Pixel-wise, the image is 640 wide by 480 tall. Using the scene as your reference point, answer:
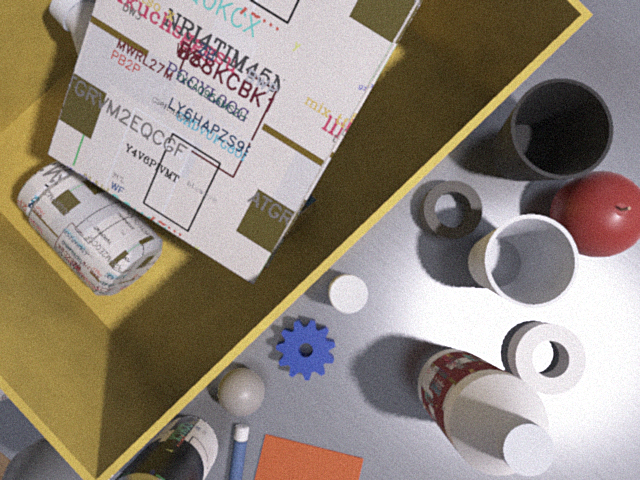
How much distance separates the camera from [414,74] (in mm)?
470

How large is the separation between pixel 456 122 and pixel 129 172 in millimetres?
292

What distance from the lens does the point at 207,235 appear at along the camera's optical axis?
1.104 ft

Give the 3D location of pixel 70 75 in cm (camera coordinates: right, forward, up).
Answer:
(-23.0, 46.9, 15.2)

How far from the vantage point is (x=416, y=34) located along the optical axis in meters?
0.47

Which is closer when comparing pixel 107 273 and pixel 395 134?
pixel 107 273

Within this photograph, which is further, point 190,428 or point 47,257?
point 47,257

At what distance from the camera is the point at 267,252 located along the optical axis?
0.33m

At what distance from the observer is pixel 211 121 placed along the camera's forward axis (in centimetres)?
31.0

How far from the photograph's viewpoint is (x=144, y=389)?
42.0 cm

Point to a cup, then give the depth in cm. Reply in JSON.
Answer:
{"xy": [526, 261], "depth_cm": 45.1}

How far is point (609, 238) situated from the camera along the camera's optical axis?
0.40m

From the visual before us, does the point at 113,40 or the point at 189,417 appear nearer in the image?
the point at 113,40

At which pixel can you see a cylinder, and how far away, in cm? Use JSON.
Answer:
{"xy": [347, 293], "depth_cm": 41.5}

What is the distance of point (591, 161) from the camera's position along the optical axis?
39.6 cm

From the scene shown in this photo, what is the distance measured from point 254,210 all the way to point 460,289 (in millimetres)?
229

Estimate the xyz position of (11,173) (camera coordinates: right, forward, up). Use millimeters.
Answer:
(-282, 464, 61)

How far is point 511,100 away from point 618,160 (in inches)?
4.45

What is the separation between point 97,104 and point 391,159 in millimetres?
252
